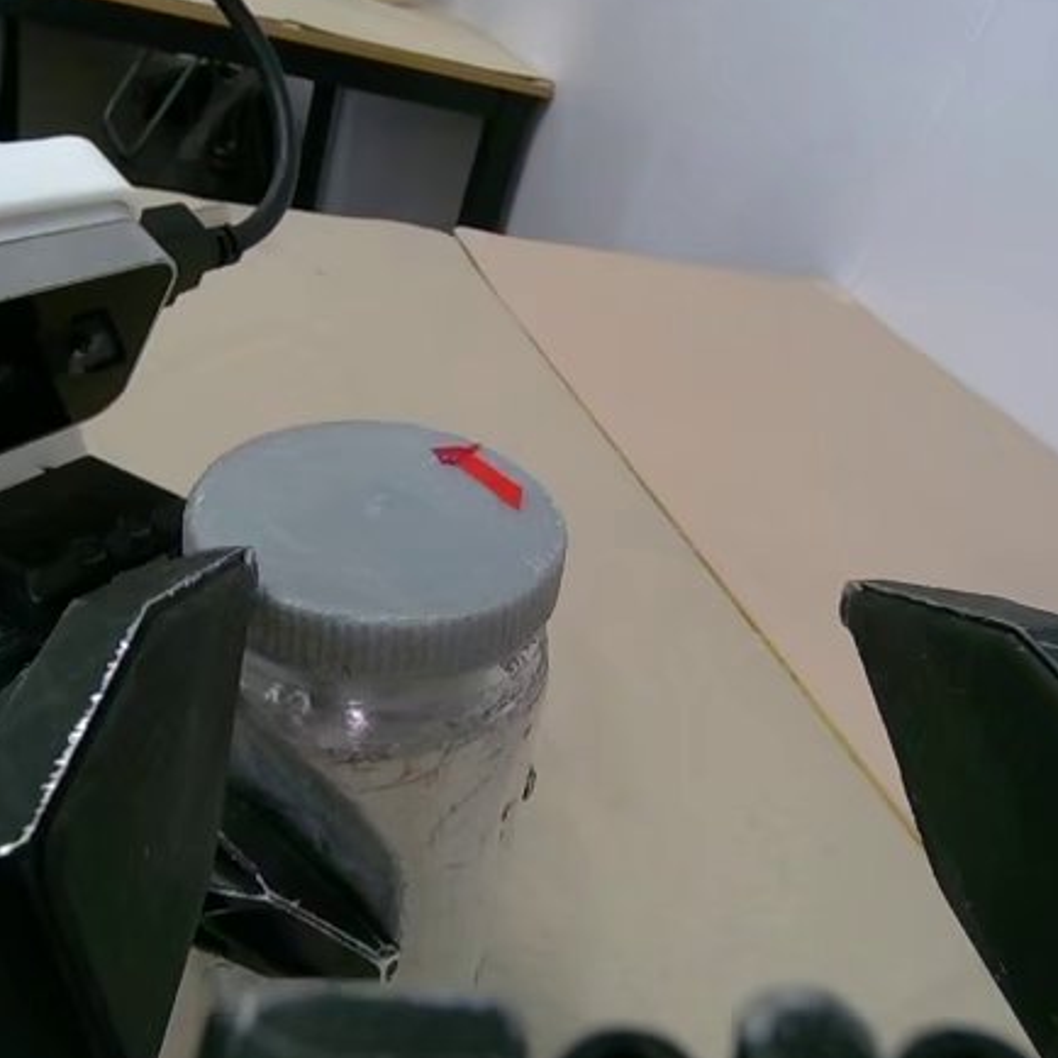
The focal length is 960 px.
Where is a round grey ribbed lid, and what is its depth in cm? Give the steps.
Location: (396, 569)
Edge pixels: (186, 549), (564, 549)
Apparent size = 564 − 186 = 378 px
Physical size ≈ 4.8 cm
Distance from the camera = focal length × physical size / apparent size = 960 × 4.8 / 378 = 12.2 cm
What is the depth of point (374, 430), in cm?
14.5
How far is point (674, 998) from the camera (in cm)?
25.1
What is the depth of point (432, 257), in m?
0.671
